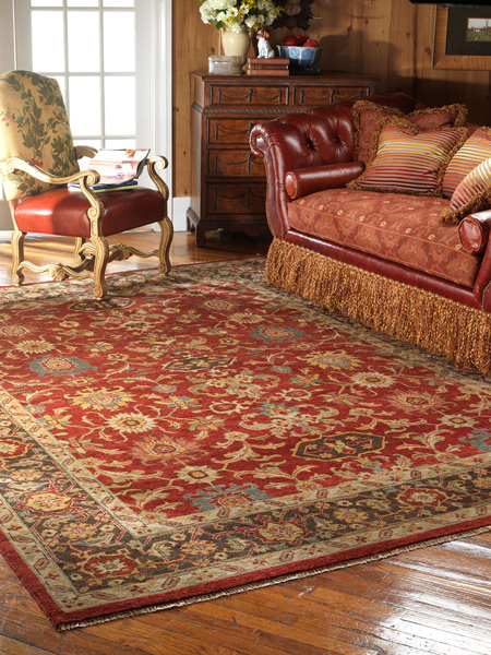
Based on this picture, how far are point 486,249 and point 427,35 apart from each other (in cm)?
327

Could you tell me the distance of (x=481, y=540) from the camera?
2.45 meters

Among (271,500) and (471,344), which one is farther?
(471,344)

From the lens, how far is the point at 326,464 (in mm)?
2867

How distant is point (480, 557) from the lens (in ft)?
7.77

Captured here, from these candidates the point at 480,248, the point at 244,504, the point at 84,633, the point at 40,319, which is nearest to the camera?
the point at 84,633

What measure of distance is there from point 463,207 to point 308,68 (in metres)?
2.46

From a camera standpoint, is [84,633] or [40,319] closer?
[84,633]

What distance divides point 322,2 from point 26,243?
8.95ft

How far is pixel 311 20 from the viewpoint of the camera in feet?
20.6

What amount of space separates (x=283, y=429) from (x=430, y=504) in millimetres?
681

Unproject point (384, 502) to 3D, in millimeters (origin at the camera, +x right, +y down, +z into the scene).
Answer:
(421, 531, 2629)

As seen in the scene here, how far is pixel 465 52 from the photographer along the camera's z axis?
6.28 meters

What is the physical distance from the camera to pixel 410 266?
13.5 ft

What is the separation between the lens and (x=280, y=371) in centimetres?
371

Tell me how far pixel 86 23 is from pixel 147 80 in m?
0.57

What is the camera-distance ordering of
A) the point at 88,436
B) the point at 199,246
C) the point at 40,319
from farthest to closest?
the point at 199,246 > the point at 40,319 > the point at 88,436

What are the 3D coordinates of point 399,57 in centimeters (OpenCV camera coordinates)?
(114, -200, 642)

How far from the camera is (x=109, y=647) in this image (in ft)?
6.46

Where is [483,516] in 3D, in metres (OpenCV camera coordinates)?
(0.70, 0.56, 2.56)

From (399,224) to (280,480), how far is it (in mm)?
1796

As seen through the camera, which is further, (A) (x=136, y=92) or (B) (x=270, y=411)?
(A) (x=136, y=92)

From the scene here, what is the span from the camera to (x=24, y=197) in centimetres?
492
